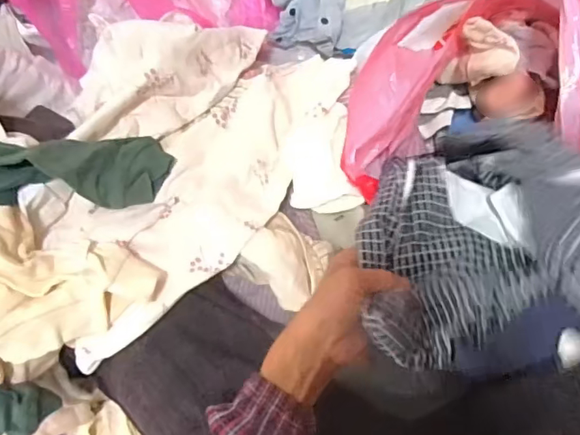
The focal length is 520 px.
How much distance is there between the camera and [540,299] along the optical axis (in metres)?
0.333

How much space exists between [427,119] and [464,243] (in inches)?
8.68

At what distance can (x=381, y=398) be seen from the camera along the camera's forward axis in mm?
469

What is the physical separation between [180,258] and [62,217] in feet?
0.387

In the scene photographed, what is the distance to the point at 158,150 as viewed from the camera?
0.499m

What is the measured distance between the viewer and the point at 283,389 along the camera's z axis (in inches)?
14.74

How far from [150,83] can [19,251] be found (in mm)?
193

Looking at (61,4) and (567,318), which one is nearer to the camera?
(567,318)

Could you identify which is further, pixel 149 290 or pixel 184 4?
pixel 184 4

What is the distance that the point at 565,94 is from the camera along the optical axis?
0.423 metres

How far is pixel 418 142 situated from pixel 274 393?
323 millimetres

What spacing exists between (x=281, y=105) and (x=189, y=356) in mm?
261

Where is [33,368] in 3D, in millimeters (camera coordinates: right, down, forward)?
(-238, 140, 482)

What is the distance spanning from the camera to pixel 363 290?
1.254ft

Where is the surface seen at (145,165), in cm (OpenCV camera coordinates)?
(-13.5, -4.9, 47.7)

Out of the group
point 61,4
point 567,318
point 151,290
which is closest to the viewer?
point 567,318

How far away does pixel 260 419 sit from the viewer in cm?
36.2

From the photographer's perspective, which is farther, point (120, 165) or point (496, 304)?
point (120, 165)

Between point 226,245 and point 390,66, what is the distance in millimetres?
221

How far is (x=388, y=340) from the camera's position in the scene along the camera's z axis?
0.364 metres

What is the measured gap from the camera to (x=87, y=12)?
1.977ft

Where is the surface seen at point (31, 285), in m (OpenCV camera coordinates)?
(-0.219, 0.057, 0.439)

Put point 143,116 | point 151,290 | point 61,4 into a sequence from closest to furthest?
point 151,290
point 143,116
point 61,4
